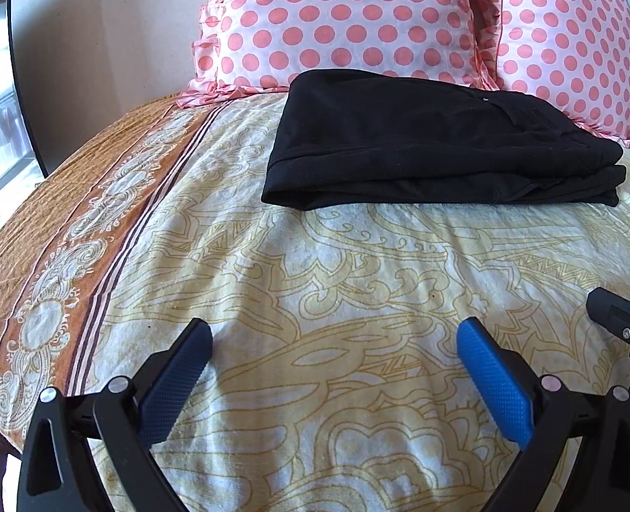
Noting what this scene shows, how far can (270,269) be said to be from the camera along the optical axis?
142mm

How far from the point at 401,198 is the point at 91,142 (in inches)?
18.09

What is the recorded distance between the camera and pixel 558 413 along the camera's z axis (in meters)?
0.05

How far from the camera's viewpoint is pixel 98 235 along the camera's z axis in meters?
0.17

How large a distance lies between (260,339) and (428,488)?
8.5cm

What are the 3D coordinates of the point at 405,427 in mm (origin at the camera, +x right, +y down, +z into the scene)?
(30, 60, 86)

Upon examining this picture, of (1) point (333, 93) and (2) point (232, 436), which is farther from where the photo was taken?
(1) point (333, 93)

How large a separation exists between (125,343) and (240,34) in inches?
16.57

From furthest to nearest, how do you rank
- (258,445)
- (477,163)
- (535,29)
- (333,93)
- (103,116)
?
1. (103,116)
2. (535,29)
3. (333,93)
4. (477,163)
5. (258,445)

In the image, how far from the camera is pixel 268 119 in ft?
0.93

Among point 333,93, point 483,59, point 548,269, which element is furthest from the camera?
point 483,59

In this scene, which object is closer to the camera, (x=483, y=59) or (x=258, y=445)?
(x=258, y=445)

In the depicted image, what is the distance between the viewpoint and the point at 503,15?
29.7cm

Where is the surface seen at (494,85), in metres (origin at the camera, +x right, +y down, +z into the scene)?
(0.268, -0.256, 0.331)

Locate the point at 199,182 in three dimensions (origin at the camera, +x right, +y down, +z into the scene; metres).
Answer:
(-0.085, -0.052, 0.199)

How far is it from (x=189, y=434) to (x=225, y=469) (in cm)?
1.9

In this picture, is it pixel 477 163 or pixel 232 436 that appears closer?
pixel 232 436

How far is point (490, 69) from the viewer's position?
0.37m

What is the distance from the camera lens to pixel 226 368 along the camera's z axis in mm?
106

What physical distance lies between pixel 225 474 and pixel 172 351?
0.05 meters

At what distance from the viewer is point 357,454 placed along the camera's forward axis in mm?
81

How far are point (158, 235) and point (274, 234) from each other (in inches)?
2.79

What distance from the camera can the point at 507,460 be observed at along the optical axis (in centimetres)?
6.9
